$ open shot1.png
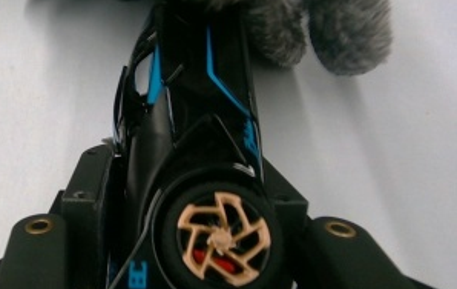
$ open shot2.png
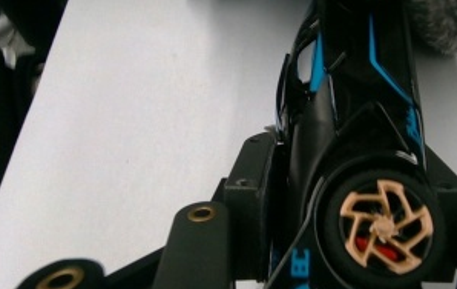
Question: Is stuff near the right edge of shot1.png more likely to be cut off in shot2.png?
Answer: Yes

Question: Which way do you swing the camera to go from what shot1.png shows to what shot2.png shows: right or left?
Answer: Left

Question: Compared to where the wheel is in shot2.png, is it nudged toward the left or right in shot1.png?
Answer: Left

